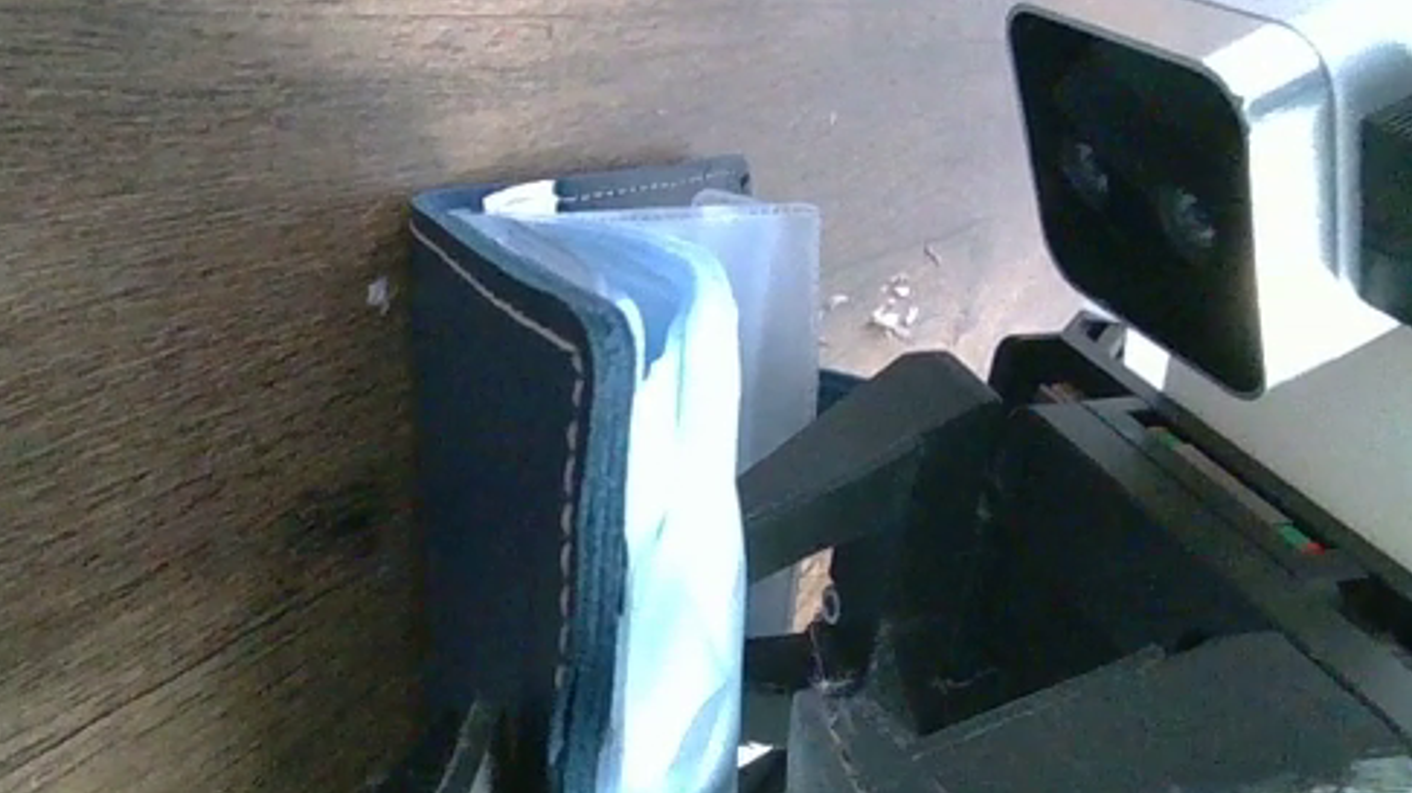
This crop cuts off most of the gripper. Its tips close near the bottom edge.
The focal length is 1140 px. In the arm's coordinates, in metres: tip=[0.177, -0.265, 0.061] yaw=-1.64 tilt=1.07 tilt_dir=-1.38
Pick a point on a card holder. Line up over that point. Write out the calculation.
Card holder: at (527, 367)
Going straight down, the gripper lands at: (580, 748)
Gap right in the picture ≈ 0.008 m (measured parallel to the ground, though from here the point appears left of the landing spot)
Gap up in the picture ≈ 0.032 m
Picture right, in the arm's axes = (cos(yaw), sin(yaw)) = (cos(-1.64), sin(-1.64)) = (-0.069, -0.998)
Picture up, in the arm's axes = (-sin(yaw), cos(yaw)) = (0.998, -0.069)
Move = gap right × picture right + gap up × picture up = 0.008 × (-0.069, -0.998) + 0.032 × (0.998, -0.069) = (0.031, -0.010) m
Target = tip + move = (0.177, -0.265) + (0.031, -0.010) = (0.208, -0.275) m
Length of the move = √(0.031² + (-0.010)²) = 0.033 m
Already lined up (within 0.02 m)? 0.033 ≥ 0.02, so no
